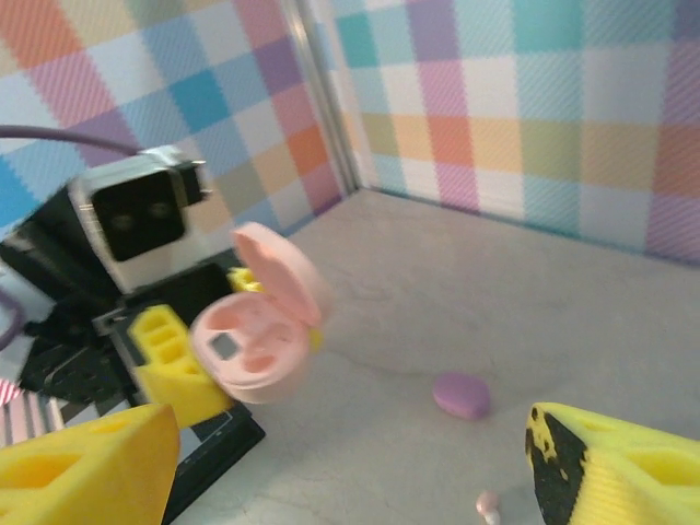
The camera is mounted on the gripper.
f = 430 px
Is the case at (x=252, y=339) within a radius of 4.8 centimetres around the gripper fingertips?
Nope.

